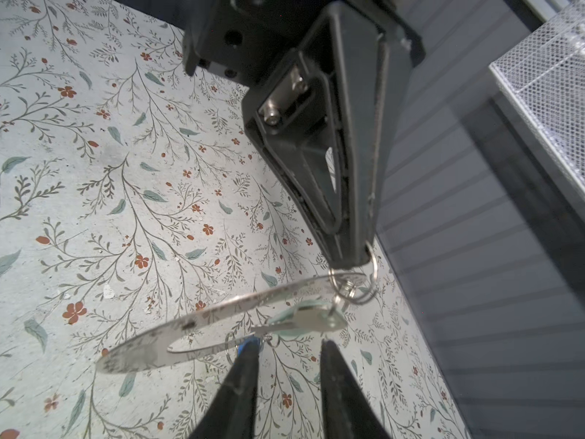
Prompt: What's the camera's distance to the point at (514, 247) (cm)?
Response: I'd estimate 48 centimetres.

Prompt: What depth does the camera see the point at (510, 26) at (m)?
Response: It's about 0.46 metres away.

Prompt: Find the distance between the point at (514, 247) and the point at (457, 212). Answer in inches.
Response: Around 4 inches, point to point.

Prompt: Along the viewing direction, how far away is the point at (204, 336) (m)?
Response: 0.30 metres from the camera.

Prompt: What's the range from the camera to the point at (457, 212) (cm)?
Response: 54 centimetres from the camera.

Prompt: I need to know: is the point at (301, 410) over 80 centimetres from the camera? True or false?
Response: false

